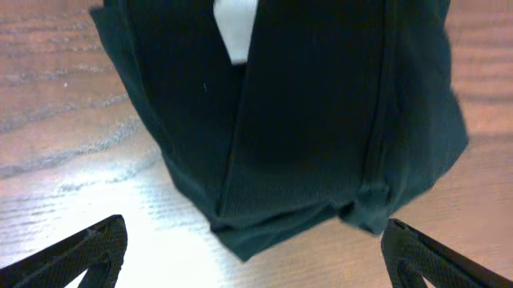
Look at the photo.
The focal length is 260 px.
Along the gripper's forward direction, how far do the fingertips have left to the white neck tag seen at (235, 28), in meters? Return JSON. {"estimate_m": 0.05}
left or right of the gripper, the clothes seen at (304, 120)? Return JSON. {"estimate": "right"}
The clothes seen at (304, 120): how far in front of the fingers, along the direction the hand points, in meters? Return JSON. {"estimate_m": 0.04}
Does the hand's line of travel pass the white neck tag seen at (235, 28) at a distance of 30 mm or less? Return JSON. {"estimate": false}
